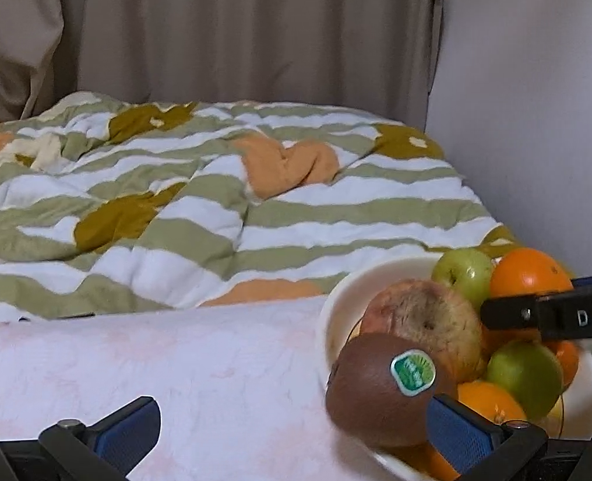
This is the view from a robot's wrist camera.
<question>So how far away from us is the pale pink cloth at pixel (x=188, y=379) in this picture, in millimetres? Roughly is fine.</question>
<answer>~258 mm</answer>
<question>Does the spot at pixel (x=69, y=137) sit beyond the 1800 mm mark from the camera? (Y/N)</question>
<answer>N</answer>
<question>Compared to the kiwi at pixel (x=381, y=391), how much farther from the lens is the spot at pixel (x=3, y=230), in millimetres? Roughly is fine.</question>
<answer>~452 mm</answer>
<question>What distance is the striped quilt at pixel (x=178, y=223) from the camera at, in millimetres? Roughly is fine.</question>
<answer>~627 mm</answer>
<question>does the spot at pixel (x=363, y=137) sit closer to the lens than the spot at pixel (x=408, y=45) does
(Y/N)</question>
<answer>Y</answer>
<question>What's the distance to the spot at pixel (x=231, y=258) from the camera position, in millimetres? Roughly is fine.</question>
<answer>~660 mm</answer>
